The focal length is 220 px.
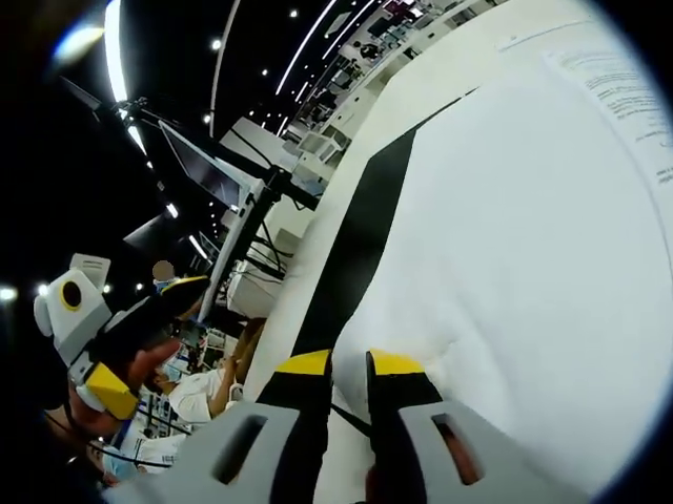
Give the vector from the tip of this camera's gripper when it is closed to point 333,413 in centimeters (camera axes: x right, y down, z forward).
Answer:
(-1.1, 4.6, 0.1)

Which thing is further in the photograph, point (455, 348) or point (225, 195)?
point (225, 195)

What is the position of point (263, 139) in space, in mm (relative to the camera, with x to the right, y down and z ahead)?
(-1676, -2441, 3917)

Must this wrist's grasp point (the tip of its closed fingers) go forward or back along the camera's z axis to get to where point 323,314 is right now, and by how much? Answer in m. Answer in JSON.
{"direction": "forward", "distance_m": 0.085}

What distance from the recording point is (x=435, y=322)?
3.93 inches

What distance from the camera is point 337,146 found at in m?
2.722

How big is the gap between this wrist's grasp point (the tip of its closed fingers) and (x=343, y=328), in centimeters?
4.6

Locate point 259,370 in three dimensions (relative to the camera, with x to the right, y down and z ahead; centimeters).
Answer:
(-13.5, 17.9, 30.0)

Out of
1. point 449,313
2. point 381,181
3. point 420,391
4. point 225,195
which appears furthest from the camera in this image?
point 225,195

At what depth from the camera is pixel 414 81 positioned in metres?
0.378

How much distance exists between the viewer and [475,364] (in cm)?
7.0

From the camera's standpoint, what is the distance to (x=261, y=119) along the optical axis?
14.264ft

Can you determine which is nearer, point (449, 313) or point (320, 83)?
point (449, 313)

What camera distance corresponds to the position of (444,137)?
174 millimetres

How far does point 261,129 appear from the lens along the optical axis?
3941 millimetres

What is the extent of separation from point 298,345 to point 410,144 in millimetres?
263

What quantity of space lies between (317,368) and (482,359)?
69mm

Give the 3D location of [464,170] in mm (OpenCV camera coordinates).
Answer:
(84, -61, 132)

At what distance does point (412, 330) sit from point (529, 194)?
0.310 feet

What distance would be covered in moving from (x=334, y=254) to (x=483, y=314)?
196mm

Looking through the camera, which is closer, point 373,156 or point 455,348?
point 455,348

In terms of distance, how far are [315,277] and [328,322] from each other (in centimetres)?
9.1

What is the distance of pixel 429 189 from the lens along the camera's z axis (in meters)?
0.160

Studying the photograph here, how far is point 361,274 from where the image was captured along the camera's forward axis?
0.189m

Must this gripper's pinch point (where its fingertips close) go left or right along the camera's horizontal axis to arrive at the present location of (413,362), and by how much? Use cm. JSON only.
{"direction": "right", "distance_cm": 2.8}

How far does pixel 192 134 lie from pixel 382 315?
44.3 cm

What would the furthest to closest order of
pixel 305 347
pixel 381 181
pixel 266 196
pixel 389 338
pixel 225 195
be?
pixel 225 195 > pixel 266 196 > pixel 381 181 > pixel 305 347 > pixel 389 338
